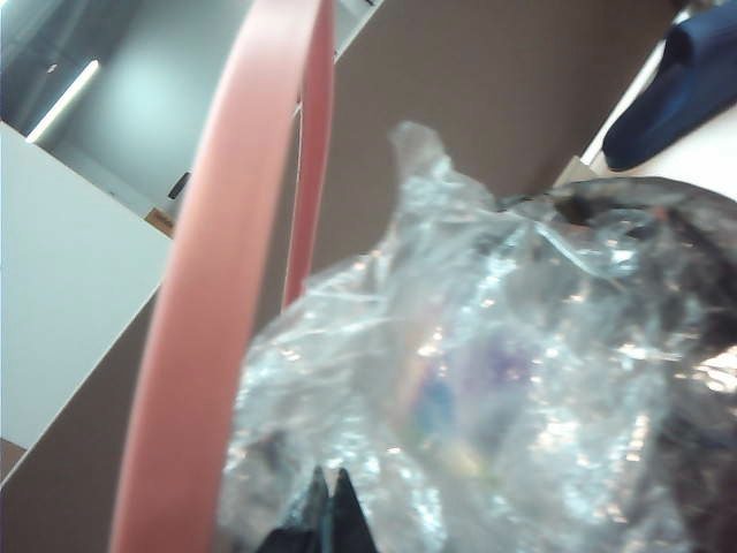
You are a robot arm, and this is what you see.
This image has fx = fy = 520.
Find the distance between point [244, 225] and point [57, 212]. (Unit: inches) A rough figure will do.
88 inches
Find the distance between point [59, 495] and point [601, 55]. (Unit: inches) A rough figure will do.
32 inches
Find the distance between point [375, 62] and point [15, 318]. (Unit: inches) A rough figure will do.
66 inches
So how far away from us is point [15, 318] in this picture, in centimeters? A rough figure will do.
171 centimeters
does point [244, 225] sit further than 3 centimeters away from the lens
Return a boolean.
True
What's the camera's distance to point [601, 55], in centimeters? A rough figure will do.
68 centimeters
